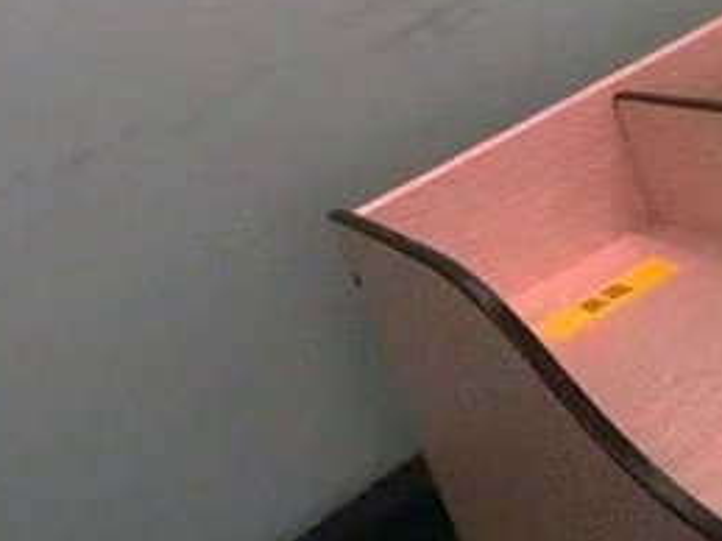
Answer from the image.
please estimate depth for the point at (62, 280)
39.3 centimetres
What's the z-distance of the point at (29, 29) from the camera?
35.8 centimetres
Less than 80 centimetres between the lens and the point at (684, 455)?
yep
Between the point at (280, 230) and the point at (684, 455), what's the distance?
16.5 centimetres
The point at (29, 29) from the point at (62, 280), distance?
9.3 centimetres
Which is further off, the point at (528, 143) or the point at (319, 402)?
the point at (319, 402)
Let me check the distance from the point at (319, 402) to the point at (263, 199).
9.2 centimetres
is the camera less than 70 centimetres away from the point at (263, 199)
yep
